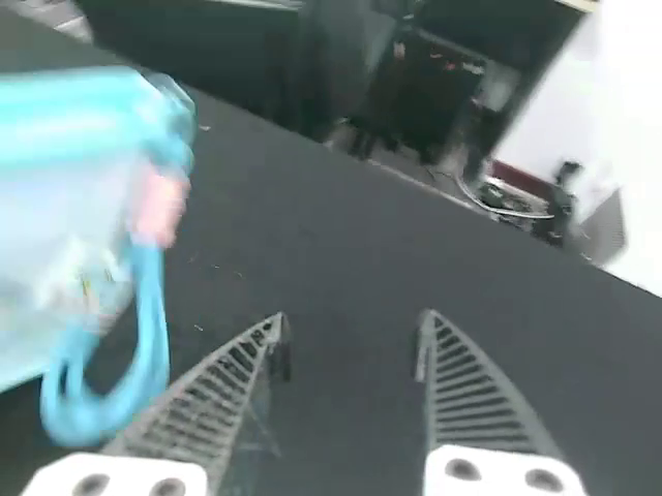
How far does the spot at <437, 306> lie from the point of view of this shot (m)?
It's 0.383m away.
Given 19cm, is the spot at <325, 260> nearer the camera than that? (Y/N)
N
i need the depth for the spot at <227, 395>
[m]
Its depth is about 0.100m.
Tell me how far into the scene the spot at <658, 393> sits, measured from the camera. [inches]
About 14.8in.
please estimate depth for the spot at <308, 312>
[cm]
I'd say 35.5cm.
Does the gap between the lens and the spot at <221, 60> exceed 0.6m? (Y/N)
Y
